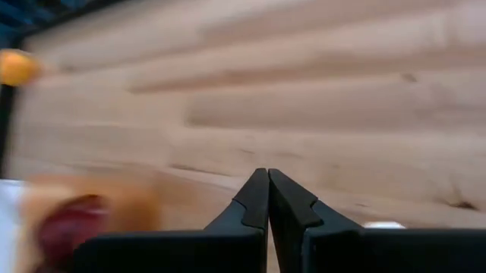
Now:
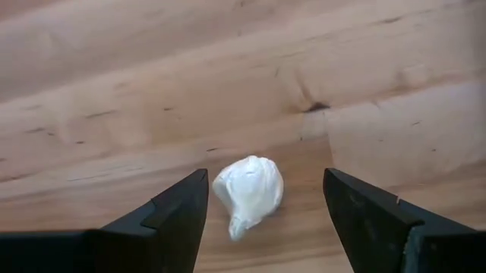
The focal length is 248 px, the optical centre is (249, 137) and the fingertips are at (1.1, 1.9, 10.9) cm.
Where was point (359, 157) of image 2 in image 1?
out of view
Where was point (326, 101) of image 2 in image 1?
[476, 204]
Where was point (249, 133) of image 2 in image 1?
[395, 204]
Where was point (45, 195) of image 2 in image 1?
[227, 189]
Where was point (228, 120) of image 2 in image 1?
[379, 189]
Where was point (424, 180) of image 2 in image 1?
out of view
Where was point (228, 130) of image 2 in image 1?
[378, 196]
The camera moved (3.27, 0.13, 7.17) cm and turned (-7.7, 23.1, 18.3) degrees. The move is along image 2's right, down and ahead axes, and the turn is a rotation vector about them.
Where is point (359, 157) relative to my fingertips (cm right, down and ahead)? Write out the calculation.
Match in image 1: out of view, so can't triangulate
Estimated depth ~ 12.3 cm
Right of the camera = (x - centre x) * depth / focal length = (359 - 249) * 12.3 / 248 = 5.5 cm
Down from the camera = (y - centre y) * depth / focal length = (157 - 137) * 12.3 / 248 = 1.0 cm
From the fingertips = (right, down, depth) - fingertips = (5.5, 1.0, 12.3) - (1.1, 1.9, 10.9) = (4.4, -0.9, 1.4) cm
Is that point where the fingertips would close? no
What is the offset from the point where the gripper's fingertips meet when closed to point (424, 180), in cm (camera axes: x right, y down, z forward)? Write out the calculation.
Match in image 1: out of view, so can't triangulate
Estimated depth ~ 12.0 cm
Right of the camera = (x - centre x) * depth / focal length = (424 - 249) * 12.0 / 248 = 8.5 cm
Down from the camera = (y - centre y) * depth / focal length = (180 - 137) * 12.0 / 248 = 2.1 cm
From the fingertips = (right, down, depth) - fingertips = (8.5, 2.1, 12.0) - (1.1, 1.9, 10.9) = (7.4, 0.2, 1.1) cm
Is that point where the fingertips would close? no
